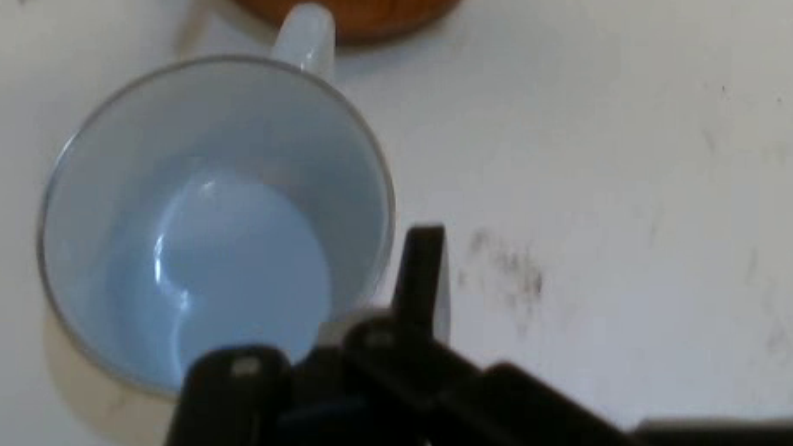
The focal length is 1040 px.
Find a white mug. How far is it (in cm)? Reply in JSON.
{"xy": [215, 229], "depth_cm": 41.1}
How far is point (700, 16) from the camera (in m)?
0.472
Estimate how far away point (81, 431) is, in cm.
38.6
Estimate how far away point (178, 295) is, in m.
0.403
